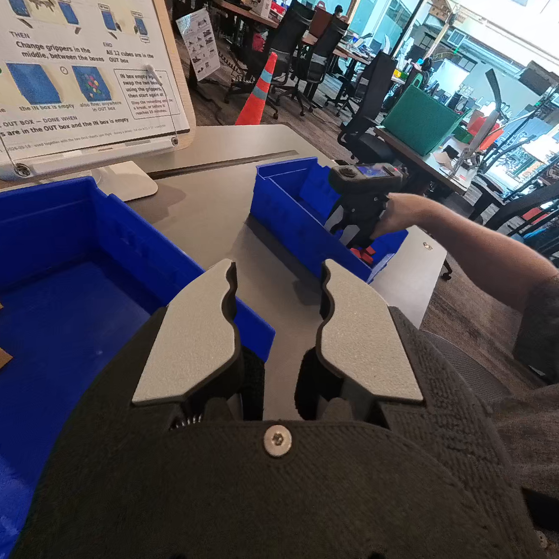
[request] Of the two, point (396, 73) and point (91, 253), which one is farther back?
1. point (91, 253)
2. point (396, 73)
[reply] 2
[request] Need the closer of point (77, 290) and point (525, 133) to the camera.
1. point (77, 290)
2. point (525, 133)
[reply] 1
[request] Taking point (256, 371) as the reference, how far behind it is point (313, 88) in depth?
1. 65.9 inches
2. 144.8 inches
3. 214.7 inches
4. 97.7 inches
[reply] 2
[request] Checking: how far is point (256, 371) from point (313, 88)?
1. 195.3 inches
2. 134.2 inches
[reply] 1
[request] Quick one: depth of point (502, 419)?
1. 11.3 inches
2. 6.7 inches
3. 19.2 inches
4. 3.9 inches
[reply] 1
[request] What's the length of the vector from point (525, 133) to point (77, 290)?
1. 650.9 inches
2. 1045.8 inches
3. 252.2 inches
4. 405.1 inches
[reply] 3
